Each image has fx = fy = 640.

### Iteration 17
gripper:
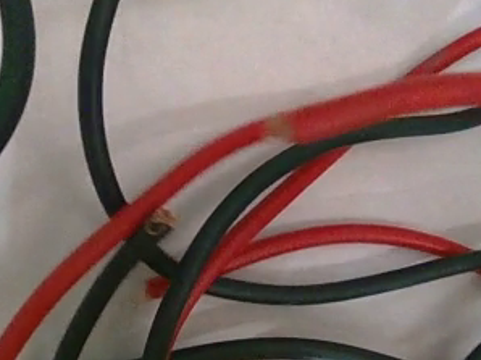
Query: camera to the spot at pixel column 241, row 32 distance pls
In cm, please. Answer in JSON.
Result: {"estimate_cm": 10.4}
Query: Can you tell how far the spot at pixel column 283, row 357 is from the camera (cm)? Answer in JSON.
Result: {"estimate_cm": 9.8}
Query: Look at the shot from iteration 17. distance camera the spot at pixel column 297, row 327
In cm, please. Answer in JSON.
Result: {"estimate_cm": 10.5}

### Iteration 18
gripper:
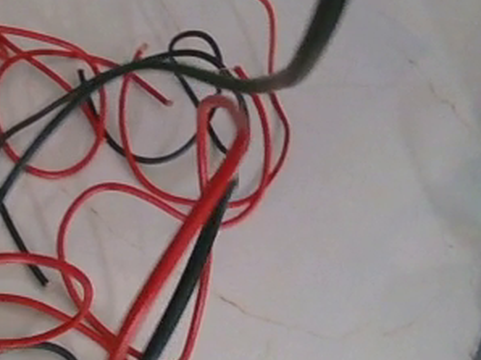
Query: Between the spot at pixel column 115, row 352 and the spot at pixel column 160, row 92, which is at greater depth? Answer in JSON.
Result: {"estimate": "spot at pixel column 160, row 92"}
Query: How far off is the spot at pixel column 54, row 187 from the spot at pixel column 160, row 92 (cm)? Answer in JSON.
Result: {"estimate_cm": 8.9}

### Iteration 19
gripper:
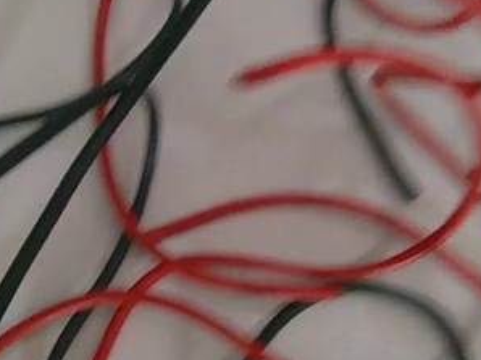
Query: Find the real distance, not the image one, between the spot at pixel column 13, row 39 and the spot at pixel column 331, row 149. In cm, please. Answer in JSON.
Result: {"estimate_cm": 9.1}

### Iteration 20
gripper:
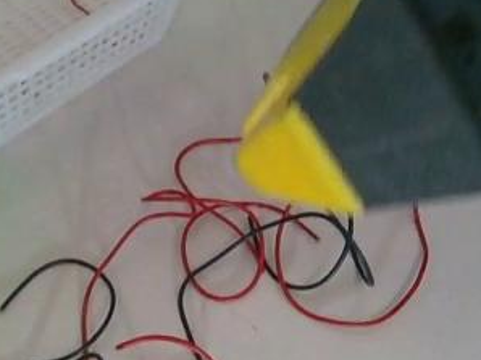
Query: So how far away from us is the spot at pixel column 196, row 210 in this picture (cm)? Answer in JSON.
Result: {"estimate_cm": 45.4}
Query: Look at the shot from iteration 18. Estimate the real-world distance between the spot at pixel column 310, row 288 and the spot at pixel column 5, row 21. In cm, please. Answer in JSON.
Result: {"estimate_cm": 20.8}
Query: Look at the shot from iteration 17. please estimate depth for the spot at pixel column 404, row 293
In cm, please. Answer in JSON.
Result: {"estimate_cm": 11.2}
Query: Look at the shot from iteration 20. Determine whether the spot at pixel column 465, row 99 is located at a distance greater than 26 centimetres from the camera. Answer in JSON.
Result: {"estimate": false}
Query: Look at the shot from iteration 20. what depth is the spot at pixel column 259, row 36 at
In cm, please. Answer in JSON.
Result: {"estimate_cm": 56.2}
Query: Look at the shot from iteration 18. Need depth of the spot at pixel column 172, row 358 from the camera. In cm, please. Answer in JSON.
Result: {"estimate_cm": 26.9}
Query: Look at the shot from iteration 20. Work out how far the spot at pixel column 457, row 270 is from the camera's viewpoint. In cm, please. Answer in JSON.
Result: {"estimate_cm": 45.2}
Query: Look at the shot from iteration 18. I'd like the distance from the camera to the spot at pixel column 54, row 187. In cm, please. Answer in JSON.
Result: {"estimate_cm": 28.4}
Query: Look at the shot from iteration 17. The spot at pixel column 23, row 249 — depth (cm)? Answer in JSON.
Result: {"estimate_cm": 9.1}
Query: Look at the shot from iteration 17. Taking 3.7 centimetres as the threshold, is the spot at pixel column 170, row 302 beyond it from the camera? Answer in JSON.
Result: {"estimate": true}
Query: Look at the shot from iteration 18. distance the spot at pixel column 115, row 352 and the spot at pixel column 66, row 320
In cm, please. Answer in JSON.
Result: {"estimate_cm": 2.4}
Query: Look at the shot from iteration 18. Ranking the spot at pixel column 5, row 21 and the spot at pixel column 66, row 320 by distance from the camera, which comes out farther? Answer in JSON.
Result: {"estimate": "spot at pixel column 5, row 21"}
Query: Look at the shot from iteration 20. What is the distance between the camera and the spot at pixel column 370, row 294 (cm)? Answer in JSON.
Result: {"estimate_cm": 43.4}
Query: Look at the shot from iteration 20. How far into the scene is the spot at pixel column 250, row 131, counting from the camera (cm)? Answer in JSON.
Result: {"estimate_cm": 22.3}
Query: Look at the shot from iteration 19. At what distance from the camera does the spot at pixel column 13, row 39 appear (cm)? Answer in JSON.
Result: {"estimate_cm": 16.6}
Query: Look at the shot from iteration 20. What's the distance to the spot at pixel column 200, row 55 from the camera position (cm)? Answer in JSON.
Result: {"estimate_cm": 54.3}
